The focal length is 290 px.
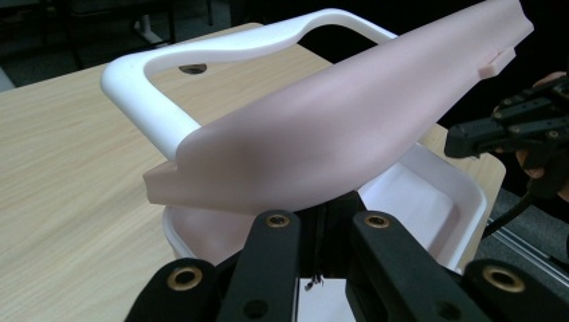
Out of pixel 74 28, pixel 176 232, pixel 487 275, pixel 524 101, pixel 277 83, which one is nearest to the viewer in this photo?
pixel 487 275

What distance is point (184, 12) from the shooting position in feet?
6.83

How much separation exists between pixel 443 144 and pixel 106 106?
537mm

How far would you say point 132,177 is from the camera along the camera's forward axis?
0.34m

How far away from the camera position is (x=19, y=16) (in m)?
1.55

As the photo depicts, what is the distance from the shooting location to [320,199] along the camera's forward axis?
81 mm

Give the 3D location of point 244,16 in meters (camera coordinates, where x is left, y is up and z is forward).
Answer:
(0.190, 0.696, 1.395)

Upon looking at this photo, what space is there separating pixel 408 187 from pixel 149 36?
6.345 ft

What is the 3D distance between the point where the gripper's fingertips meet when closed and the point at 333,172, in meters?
0.04

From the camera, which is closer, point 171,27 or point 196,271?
point 196,271

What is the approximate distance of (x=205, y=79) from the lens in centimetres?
50.4

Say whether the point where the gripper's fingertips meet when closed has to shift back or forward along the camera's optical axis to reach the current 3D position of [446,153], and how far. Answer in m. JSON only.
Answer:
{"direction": "forward", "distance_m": 0.129}

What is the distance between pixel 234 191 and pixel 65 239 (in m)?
0.29

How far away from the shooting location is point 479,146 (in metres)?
0.23

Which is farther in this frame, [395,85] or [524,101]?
[524,101]

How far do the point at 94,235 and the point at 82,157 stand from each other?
11.3 centimetres

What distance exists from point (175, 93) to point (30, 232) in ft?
0.87

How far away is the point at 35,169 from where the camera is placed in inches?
12.96

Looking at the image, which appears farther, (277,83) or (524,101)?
(277,83)

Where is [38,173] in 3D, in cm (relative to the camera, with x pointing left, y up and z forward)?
(27.8, -1.4, 32.7)

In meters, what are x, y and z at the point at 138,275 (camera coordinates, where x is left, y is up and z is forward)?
(0.138, -0.108, 0.274)

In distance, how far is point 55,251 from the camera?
0.28m

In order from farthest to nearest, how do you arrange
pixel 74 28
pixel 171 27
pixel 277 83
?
1. pixel 74 28
2. pixel 171 27
3. pixel 277 83

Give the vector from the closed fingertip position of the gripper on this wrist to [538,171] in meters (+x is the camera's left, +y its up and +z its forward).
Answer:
(-0.197, 0.000, 0.121)

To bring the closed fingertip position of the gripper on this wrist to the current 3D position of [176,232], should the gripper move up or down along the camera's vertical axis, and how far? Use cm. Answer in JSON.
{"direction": "down", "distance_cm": 3.8}

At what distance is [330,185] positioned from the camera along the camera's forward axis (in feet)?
0.26

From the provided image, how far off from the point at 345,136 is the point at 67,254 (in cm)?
31.4
